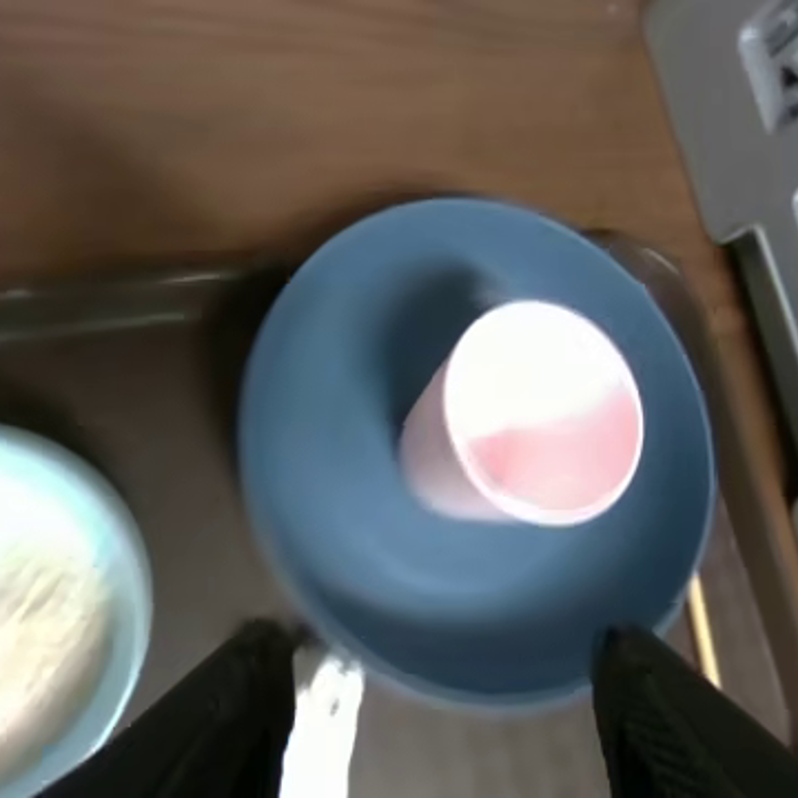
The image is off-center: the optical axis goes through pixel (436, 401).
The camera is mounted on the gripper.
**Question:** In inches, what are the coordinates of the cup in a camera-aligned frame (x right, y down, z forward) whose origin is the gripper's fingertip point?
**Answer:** (1.3, -1.0, 5.9)

